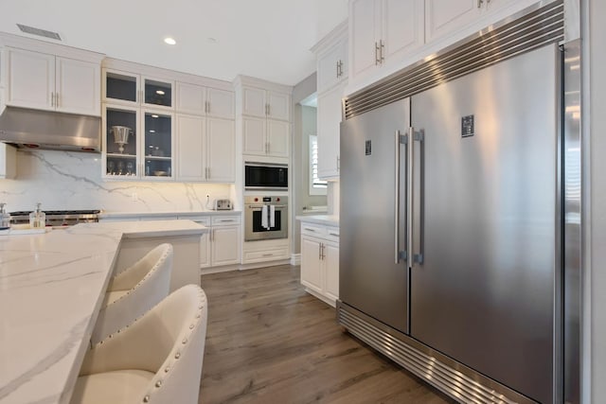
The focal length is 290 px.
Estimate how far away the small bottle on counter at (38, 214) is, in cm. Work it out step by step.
Opposite edges: (37, 203), (37, 228)
Actual span: about 17.5 cm
Apparent span = 228 - 203 = 25 px
Depth = focal length * actual span / apparent span = 290 * 17.5 / 25 = 203.0 cm
